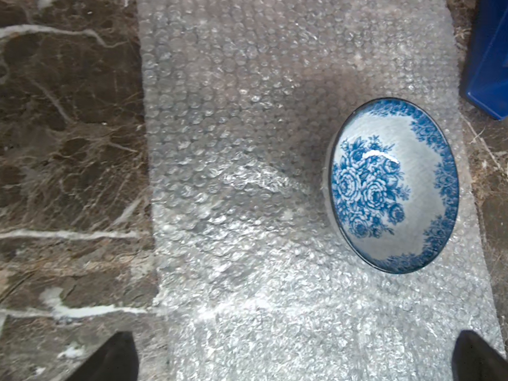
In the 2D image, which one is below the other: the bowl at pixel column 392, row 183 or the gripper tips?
In the 2D image, the gripper tips are below the bowl at pixel column 392, row 183.
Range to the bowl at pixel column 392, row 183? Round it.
Roughly 12 in.
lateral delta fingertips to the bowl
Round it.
About 3 in right.
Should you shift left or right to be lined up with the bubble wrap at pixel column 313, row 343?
Right, as far as I can tell.
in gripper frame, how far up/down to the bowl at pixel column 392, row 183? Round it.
The up/down offset of the bowl at pixel column 392, row 183 from the tool axis, in the tool frame, is 3 in down.
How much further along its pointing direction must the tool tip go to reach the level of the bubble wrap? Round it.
Estimated 5 in.
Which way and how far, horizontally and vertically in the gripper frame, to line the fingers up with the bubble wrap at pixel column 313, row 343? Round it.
The gripper should go 1 in right and 6 in down.
